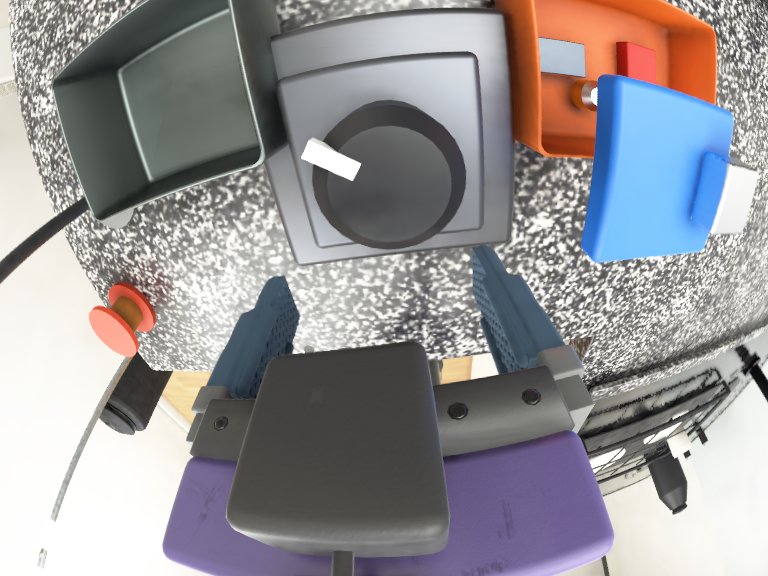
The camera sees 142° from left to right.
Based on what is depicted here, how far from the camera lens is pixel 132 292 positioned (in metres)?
0.330

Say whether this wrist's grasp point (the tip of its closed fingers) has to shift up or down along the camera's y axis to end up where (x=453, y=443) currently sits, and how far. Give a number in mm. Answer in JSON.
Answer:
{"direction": "down", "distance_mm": 35}

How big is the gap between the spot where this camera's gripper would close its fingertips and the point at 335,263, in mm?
165

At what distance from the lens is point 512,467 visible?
0.050 m

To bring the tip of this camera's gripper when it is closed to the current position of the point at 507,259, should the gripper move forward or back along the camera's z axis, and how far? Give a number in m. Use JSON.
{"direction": "forward", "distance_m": 0.151}

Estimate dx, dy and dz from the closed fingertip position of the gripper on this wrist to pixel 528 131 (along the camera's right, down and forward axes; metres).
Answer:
(0.103, -0.107, 0.024)

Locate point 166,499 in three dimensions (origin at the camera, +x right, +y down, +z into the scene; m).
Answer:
(-2.108, 2.050, 1.983)

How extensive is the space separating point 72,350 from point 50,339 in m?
0.132

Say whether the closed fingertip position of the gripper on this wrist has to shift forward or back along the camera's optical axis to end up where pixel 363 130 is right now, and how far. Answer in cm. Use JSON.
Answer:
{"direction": "back", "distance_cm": 4.9}

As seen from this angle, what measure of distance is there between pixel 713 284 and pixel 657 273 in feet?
0.654

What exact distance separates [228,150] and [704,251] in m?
0.632

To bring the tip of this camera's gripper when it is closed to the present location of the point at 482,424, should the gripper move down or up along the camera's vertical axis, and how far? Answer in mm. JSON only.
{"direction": "down", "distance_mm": 32}

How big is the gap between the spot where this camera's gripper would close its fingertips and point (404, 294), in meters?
0.182

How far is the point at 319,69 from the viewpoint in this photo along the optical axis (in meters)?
0.143

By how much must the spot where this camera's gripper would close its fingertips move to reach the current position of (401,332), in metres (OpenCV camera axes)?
(0.023, 0.056, 0.215)

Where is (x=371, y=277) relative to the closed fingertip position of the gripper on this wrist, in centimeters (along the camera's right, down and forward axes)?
(-1.1, -0.9, 16.6)

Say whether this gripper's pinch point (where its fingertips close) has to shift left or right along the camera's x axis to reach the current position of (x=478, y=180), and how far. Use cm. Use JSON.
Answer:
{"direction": "right", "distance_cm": 6.1}

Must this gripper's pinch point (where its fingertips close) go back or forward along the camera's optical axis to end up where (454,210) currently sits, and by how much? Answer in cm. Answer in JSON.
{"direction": "back", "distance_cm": 2.3}

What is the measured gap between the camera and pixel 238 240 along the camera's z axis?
0.973ft

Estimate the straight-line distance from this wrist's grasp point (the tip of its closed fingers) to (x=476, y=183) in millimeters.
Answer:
91
